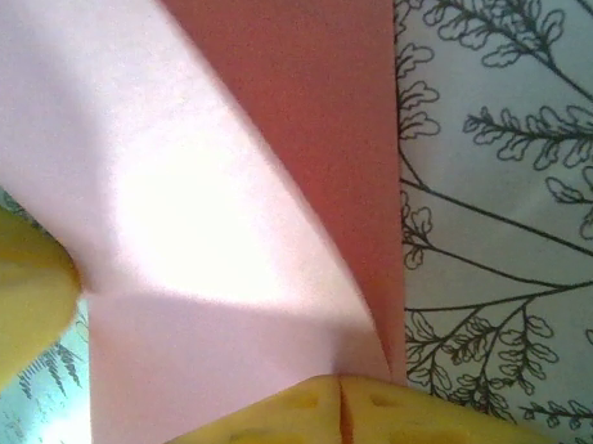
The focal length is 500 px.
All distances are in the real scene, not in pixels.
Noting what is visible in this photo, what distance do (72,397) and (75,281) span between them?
0.246 feet

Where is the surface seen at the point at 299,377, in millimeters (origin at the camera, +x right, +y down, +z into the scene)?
(1, 29, 96)

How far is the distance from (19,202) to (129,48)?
0.263ft

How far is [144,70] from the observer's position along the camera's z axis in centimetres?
8.5

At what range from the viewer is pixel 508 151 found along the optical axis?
0.184ft

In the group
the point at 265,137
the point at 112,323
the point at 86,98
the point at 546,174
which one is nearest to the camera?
the point at 546,174

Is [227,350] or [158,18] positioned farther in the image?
[227,350]

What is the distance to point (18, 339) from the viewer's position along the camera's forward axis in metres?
0.125

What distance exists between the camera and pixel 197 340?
11.2cm

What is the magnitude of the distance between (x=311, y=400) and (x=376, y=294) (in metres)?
0.020

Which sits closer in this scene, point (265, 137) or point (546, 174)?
point (546, 174)

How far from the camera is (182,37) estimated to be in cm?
7.7

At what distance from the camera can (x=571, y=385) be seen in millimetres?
63

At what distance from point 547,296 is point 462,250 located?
0.012 meters

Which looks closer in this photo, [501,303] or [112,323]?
[501,303]

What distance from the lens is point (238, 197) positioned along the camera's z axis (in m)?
0.084

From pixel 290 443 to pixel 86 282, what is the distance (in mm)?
86

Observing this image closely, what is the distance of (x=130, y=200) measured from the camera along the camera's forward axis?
0.105m

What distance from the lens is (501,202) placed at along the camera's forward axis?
0.059 metres

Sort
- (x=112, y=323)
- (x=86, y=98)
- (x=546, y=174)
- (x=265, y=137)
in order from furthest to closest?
(x=112, y=323) > (x=86, y=98) > (x=265, y=137) > (x=546, y=174)

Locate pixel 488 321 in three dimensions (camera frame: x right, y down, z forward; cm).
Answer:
(2.6, 1.4, 6.7)

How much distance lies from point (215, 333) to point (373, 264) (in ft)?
0.152

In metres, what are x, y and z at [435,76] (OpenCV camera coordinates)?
(0.017, -0.017, 0.059)
